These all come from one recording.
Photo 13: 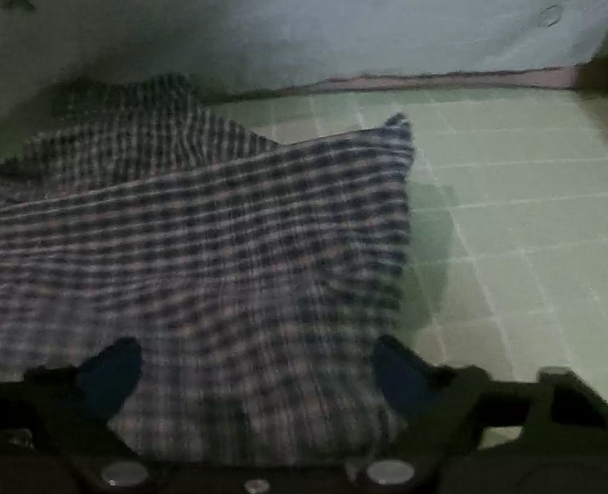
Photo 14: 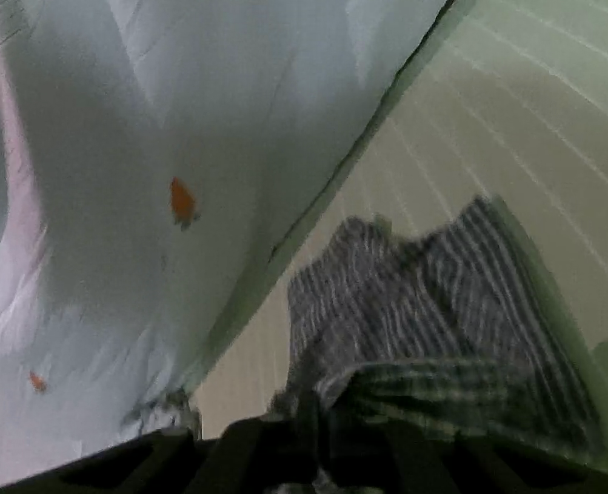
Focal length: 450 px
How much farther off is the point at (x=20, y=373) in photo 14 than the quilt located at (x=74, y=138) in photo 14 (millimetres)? 140
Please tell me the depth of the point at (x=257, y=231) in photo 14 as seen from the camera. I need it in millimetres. 598
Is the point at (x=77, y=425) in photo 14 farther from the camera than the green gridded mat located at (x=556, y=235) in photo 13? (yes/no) Yes.
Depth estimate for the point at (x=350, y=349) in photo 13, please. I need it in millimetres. 204
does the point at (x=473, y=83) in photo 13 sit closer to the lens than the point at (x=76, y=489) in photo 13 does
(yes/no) No.
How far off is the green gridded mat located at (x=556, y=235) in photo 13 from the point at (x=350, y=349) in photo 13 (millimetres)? 176
